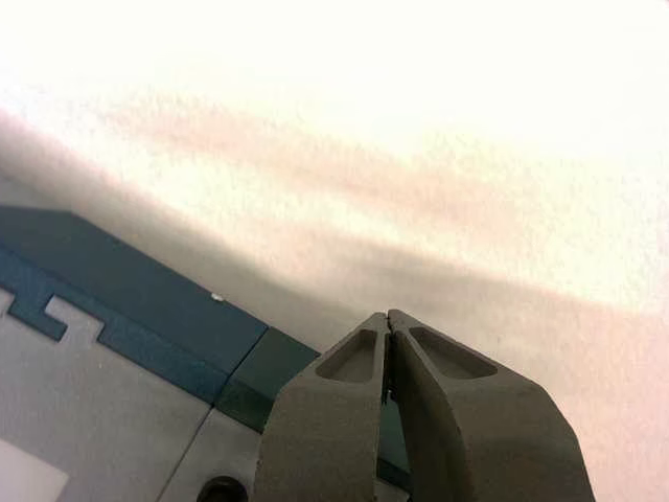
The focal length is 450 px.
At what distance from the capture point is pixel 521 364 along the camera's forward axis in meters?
0.193

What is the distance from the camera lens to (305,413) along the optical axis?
0.246ft

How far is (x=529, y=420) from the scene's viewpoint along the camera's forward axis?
7.2 cm

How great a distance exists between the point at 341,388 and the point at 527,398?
3.4cm

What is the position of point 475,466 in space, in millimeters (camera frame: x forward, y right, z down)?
(68, 22, 34)

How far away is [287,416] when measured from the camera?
0.074 meters

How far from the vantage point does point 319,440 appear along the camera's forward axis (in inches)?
2.78

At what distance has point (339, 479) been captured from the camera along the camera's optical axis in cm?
6.9

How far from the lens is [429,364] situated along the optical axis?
3.72 inches

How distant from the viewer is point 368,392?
8.2 cm

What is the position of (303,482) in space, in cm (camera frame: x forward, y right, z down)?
(6.9, -0.5, 3.6)

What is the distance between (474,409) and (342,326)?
0.394 feet

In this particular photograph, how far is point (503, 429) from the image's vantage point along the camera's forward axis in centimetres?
7.0

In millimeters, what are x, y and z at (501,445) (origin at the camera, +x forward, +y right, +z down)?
(69, 27, 31)
